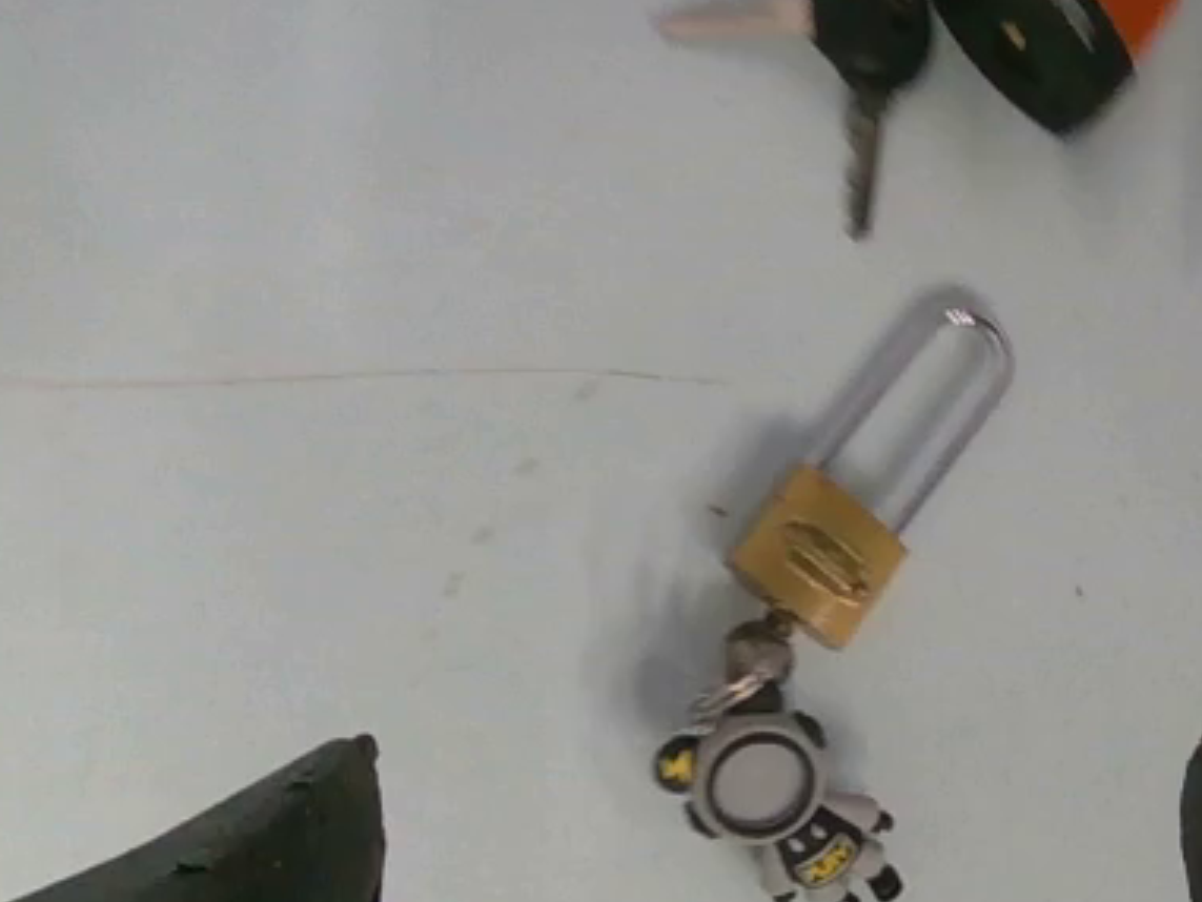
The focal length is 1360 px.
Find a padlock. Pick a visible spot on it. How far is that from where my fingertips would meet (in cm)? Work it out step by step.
Where the fingertips would meet: pixel (780, 772), depth ≈ 14.9 cm
Padlock: pixel (818, 556), depth ≈ 27.1 cm
Ahead = object depth - fingertip depth = 27.1 - 14.9 = 12.2 cm
Right of the fingertips ≈ 0.6 cm
Down from the fingertips ≈ -2.7 cm
Distance = sqrt(ahead^2 + right^2 + down^2) = sqrt(12.2^2 + 0.6^2 + (-2.7)^2) = 12.5 cm
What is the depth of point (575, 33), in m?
0.267
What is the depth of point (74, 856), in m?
0.234
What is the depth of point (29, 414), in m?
0.232
